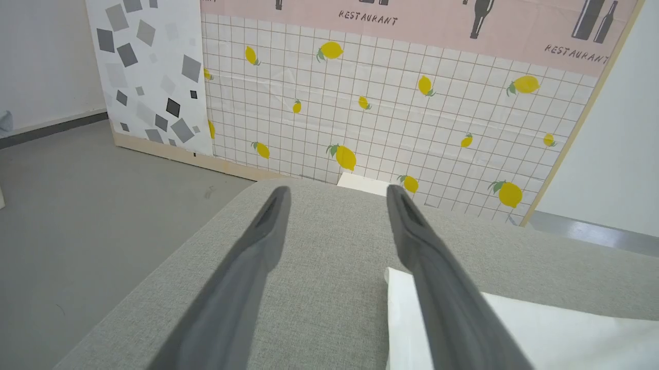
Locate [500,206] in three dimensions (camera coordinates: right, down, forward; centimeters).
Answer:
(61.5, 11.1, 89.1)

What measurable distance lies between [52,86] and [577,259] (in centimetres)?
208.7

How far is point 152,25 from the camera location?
0.915 m

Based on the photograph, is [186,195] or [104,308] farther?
[186,195]

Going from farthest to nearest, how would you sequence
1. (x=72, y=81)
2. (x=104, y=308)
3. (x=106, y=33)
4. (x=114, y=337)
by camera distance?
(x=72, y=81) → (x=106, y=33) → (x=104, y=308) → (x=114, y=337)

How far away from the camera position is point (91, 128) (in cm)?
142.3

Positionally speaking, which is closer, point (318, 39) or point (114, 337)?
point (114, 337)

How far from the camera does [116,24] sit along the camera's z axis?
3.095 ft

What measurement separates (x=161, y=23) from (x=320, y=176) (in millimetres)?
816

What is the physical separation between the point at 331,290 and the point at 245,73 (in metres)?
0.873

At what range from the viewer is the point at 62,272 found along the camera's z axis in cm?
65.9

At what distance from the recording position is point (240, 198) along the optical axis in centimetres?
41.6

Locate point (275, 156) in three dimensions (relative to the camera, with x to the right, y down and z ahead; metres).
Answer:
(-0.217, -0.079, 1.040)

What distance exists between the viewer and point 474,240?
1.163 ft

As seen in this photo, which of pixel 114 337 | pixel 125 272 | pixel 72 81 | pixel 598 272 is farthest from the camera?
pixel 72 81

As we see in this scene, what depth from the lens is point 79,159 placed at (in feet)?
3.740

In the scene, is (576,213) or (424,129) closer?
(424,129)

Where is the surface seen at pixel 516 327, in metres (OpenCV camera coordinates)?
(0.176, 0.143, 0.227)

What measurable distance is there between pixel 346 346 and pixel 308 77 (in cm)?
82.1

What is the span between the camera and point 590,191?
3.148 ft

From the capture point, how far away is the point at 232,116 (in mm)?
1005

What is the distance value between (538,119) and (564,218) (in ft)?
1.902

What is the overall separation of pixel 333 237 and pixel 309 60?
0.694 metres
